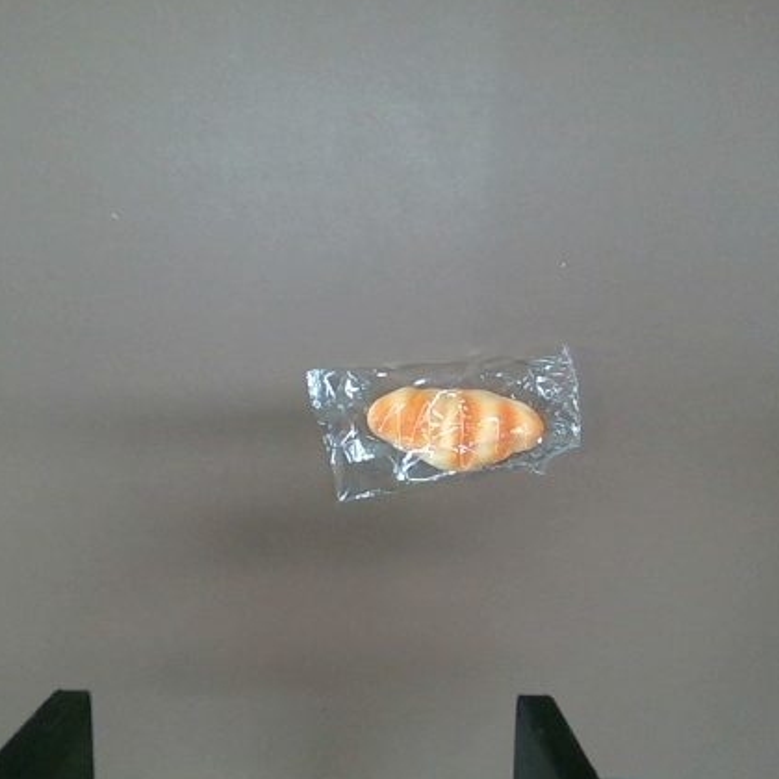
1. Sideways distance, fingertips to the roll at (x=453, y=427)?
8.9cm to the right.
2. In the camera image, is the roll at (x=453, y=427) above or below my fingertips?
Above.
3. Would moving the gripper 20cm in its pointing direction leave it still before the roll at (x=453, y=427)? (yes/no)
Yes.
